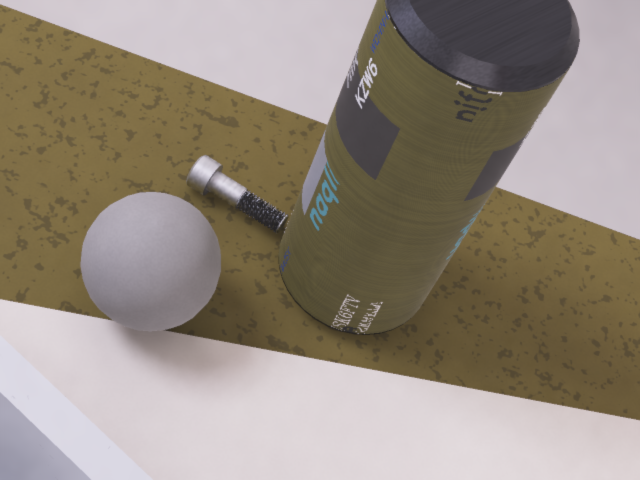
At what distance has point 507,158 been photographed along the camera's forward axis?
1.060 ft

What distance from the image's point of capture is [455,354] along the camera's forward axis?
1.313 ft

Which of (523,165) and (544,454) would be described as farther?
(523,165)

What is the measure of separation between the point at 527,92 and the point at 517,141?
0.084 ft

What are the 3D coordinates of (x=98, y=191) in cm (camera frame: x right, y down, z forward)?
(-7.5, -1.6, 40.1)

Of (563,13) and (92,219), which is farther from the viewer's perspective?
(92,219)

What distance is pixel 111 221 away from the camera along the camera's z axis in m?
0.348

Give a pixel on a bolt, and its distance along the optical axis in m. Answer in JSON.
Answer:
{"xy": [233, 193], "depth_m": 0.403}

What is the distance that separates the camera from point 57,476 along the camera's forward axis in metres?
0.279

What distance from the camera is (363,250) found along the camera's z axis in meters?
0.352

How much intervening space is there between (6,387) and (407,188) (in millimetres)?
120

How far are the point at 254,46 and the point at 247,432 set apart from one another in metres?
1.035

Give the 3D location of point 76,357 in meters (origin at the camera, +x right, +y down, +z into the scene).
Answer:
(-0.075, 0.036, 0.363)

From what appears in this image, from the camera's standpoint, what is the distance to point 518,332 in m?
0.412

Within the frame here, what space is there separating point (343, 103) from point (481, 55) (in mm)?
54

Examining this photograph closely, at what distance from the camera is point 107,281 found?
0.345 m

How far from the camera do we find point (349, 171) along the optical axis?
0.334m

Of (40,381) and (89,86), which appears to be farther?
(89,86)
